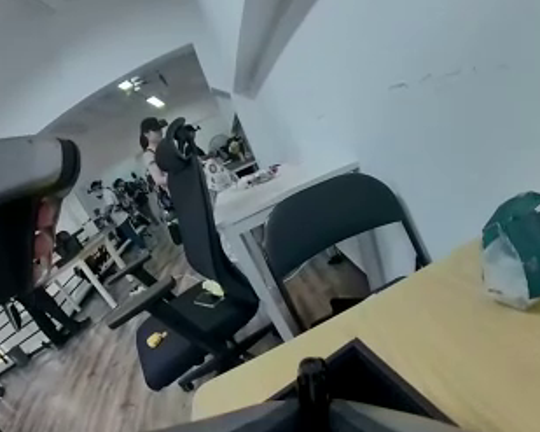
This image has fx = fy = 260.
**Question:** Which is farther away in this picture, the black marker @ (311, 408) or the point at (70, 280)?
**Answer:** The point at (70, 280), I'd say.

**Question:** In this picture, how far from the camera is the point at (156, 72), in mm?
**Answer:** I'd estimate 4901 millimetres.

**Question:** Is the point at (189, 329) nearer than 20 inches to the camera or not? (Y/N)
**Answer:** N

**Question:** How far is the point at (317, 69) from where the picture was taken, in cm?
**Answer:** Around 101.4 centimetres.

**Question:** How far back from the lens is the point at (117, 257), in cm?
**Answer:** That's 413.3 centimetres.

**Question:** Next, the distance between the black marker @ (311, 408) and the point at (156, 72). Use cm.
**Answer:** About 602.4 centimetres.

